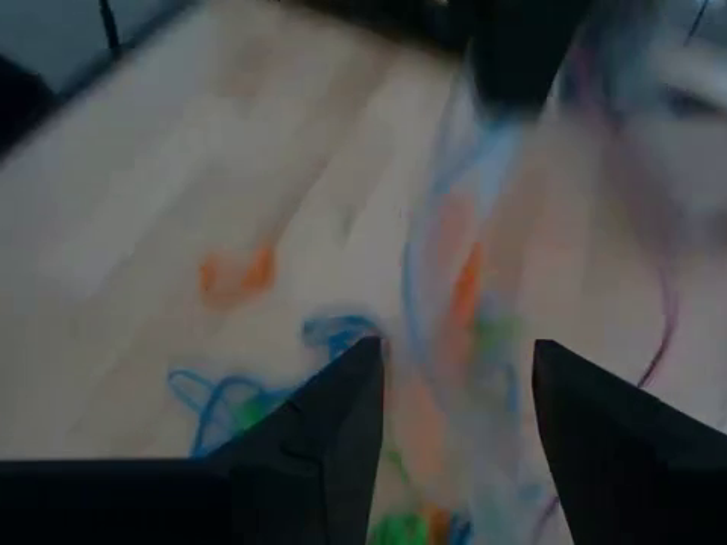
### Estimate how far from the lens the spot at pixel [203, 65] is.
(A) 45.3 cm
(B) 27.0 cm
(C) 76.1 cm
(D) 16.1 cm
(A) 45.3 cm

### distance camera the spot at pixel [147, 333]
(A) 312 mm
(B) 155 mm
(A) 312 mm

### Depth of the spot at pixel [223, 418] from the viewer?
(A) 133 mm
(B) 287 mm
(B) 287 mm

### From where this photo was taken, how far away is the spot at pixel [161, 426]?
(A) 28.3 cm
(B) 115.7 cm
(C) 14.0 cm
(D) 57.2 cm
(A) 28.3 cm

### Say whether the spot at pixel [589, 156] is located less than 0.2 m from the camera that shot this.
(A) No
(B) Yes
(A) No

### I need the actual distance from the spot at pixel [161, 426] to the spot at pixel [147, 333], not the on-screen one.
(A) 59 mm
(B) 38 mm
(A) 59 mm

